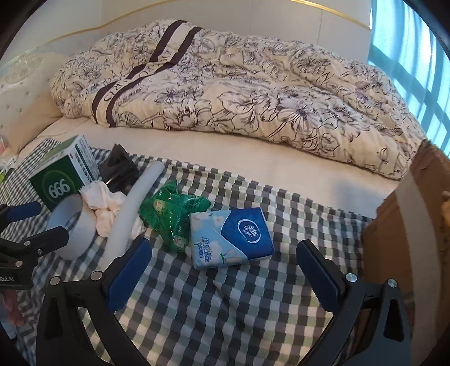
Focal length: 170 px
Operator: To check whether a tray fits between them, you run a ruler from the tape roll located at (81,234) toward the blue tissue pack located at (225,236). Which way in the picture does it point, right or left?
Robot: right
Operator: Is a small leftward camera yaw a good way to centre the tape roll located at (81,234)?
Robot: yes
Operator: Suppose the blue tissue pack located at (225,236) slid a tiny bit left within the picture. Would its on-screen distance from the pale tube located at (119,238) grow?
Robot: no
Operator: Suppose the photo fades out column by column, beginning on the left. Is the pale tube located at (119,238) gone before the middle of the picture?
Robot: yes
